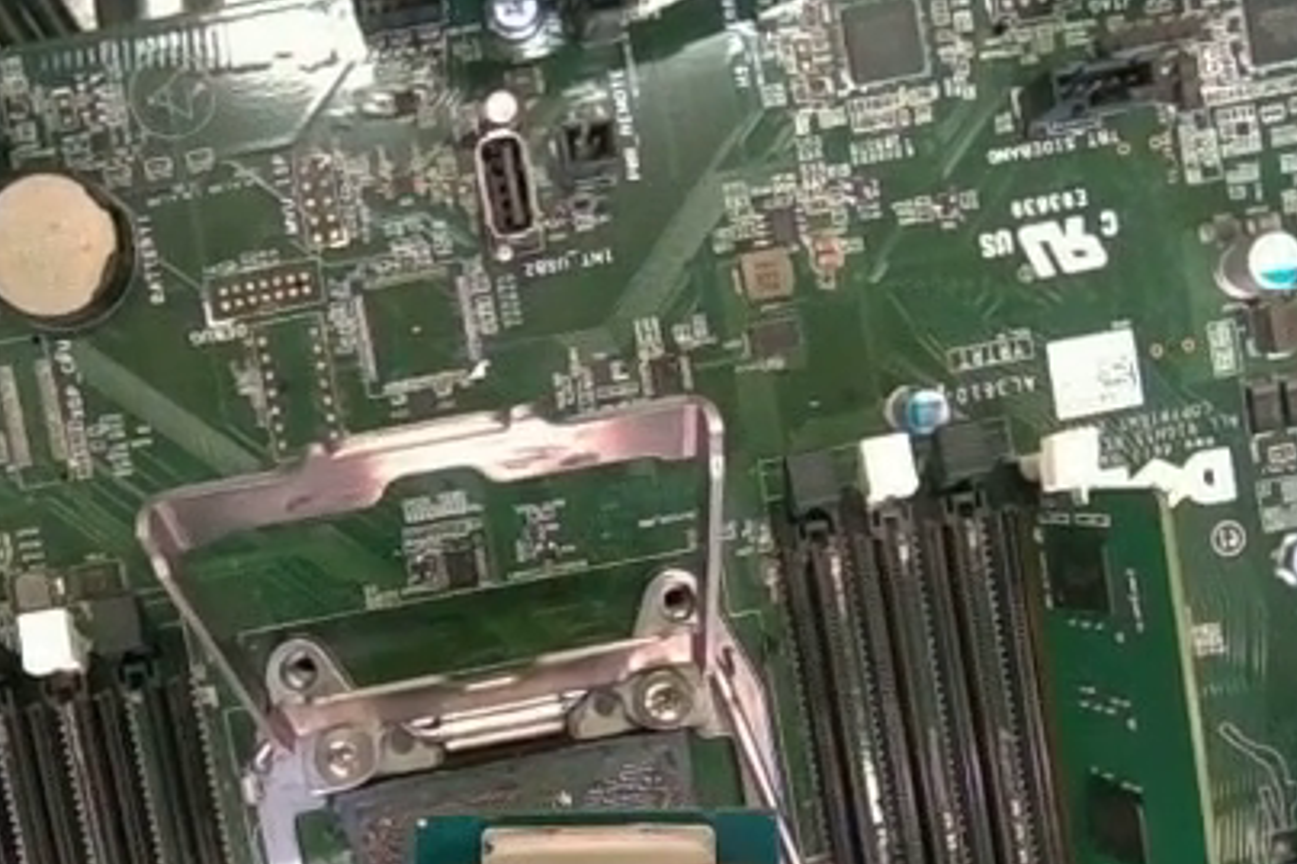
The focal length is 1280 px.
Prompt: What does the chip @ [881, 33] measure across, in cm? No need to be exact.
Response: 1 cm

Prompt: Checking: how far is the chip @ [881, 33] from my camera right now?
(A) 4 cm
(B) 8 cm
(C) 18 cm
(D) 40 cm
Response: C

